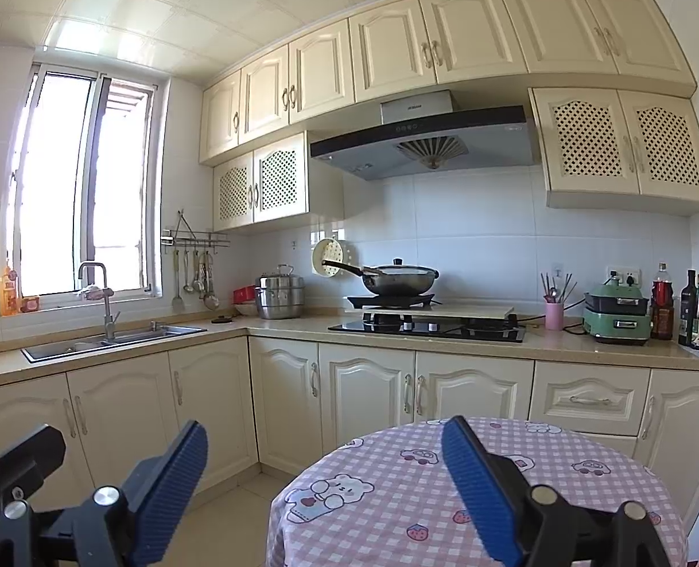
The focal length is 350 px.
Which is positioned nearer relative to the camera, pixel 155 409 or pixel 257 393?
pixel 155 409

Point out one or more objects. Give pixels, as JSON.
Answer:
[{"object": "round table", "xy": [469, 525]}]

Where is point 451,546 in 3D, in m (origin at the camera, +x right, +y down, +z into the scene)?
(0.119, 0.279, 0.295)

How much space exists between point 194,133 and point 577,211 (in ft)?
7.004

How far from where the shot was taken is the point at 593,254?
1.284 metres

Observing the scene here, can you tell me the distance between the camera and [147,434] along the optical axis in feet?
3.505

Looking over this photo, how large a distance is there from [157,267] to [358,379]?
1276 millimetres

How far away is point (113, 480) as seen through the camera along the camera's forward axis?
913 mm

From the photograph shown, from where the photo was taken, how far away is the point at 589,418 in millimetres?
840

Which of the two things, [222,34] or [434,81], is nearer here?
[434,81]

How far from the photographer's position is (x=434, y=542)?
30.5 cm

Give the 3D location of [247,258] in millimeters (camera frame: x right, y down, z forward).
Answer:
(-672, -176, 2277)

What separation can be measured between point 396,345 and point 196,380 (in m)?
0.804

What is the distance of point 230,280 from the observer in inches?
84.50

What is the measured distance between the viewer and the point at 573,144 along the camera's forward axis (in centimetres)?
105.9

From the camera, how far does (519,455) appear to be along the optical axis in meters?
0.484

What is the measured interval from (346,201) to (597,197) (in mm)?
1283

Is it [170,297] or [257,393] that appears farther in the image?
[170,297]
